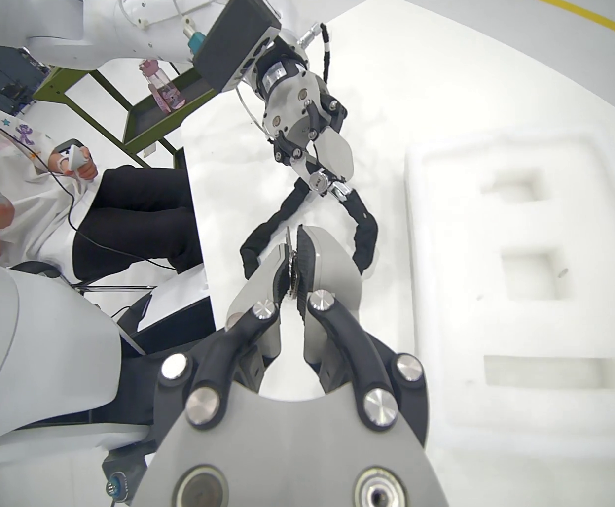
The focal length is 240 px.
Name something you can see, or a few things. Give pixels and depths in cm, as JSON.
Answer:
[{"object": "silver key", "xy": [293, 274], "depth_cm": 11.7}]

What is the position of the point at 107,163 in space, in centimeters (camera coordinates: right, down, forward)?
(-170.6, -75.7, 185.6)

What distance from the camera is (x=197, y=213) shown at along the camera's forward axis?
0.429 metres

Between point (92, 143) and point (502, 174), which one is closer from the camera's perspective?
point (502, 174)

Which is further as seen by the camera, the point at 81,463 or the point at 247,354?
the point at 81,463

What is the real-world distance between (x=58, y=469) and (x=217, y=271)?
66.09 inches

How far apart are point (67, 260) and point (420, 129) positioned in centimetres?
86.3

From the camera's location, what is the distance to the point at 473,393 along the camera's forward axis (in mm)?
188

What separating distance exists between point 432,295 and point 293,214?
217mm

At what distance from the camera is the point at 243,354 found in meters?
0.075

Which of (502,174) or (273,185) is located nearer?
(502,174)

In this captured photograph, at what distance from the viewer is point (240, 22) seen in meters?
0.148

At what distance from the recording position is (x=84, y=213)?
59.9 cm

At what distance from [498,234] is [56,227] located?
0.910 metres

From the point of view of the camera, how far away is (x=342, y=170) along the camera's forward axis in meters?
0.220

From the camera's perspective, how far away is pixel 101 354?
0.336 metres

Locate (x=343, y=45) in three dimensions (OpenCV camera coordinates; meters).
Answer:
(0.076, -0.440, 0.466)

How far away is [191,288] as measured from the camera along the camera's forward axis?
2.195ft
